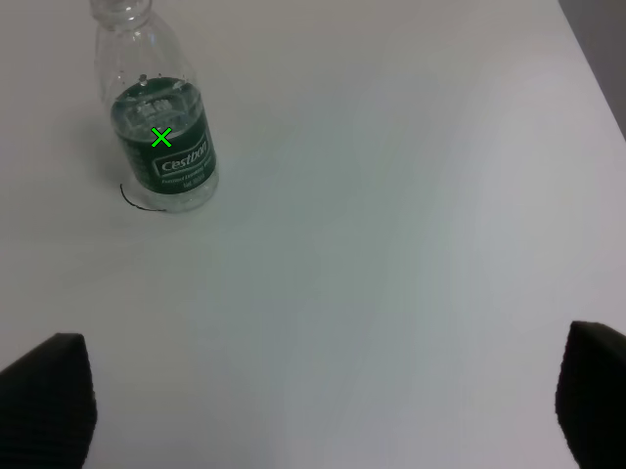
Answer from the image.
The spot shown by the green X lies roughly 0.290 m from the fingertips.
